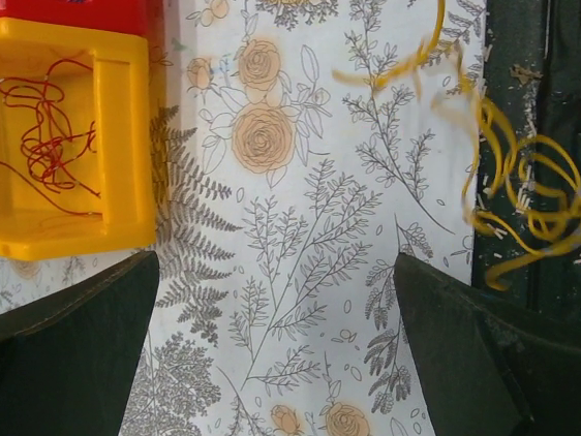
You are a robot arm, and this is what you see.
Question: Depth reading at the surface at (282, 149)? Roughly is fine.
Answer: About 23 centimetres.

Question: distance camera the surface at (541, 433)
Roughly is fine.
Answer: It's about 7 centimetres away.

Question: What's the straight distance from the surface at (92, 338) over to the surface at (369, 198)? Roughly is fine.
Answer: Roughly 15 centimetres.

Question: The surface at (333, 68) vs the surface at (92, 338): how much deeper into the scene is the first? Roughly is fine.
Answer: By about 12 centimetres.

